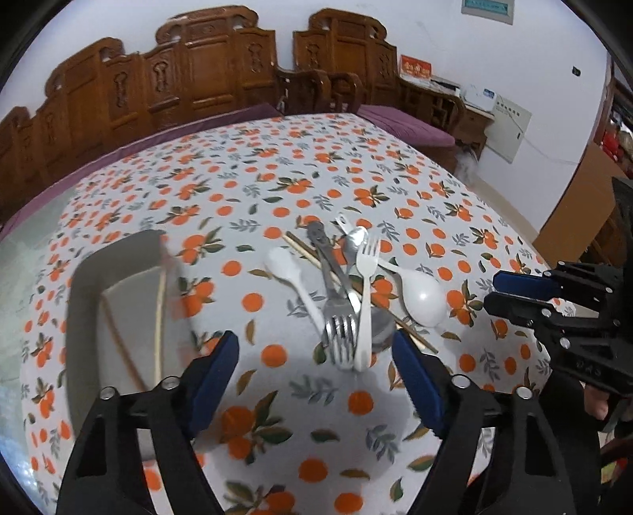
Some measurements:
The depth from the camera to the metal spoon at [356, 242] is 10.5 inches.
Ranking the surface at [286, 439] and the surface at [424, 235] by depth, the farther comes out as the surface at [424, 235].
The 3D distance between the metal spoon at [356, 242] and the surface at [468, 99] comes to 72.3 inches.
